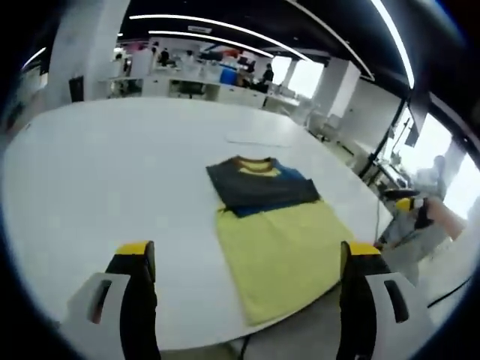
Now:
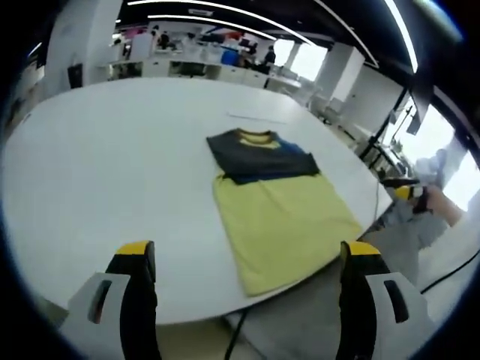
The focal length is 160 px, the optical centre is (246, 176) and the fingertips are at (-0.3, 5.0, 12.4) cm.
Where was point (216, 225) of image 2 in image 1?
[217, 257]
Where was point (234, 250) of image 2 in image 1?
[235, 281]
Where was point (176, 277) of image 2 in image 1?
[177, 302]
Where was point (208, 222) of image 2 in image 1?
[209, 255]
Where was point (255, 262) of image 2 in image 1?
[256, 291]
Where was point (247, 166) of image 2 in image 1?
[248, 197]
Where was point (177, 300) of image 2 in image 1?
[178, 323]
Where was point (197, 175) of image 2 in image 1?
[198, 208]
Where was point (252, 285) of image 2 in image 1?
[254, 313]
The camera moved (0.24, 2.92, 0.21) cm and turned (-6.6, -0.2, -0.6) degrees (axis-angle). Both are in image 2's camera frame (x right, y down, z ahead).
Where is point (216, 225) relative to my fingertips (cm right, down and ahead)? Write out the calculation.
Same point in image 1: (217, 257)
Lens distortion: too large to triangulate
Depth ~ 26.0 cm
Right of the camera ~ -5.1 cm
Down from the camera ~ 8.3 cm
From the fingertips = (right, down, depth) - fingertips = (-5.1, 8.3, 26.0) - (-0.3, 5.0, 12.4) = (-4.8, 3.3, 13.6) cm
If I closed now, would that point be between the fingertips? no
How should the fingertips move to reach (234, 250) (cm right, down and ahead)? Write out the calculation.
Same point in image 1: (235, 281)
Lens distortion: too large to triangulate
Depth ~ 23.7 cm
Right of the camera ~ -2.0 cm
Down from the camera ~ 12.0 cm
From the fingertips = (right, down, depth) - fingertips = (-2.0, 12.0, 23.7) - (-0.3, 5.0, 12.4) = (-1.7, 7.0, 11.3) cm
If I closed now, would that point be between the fingertips? no
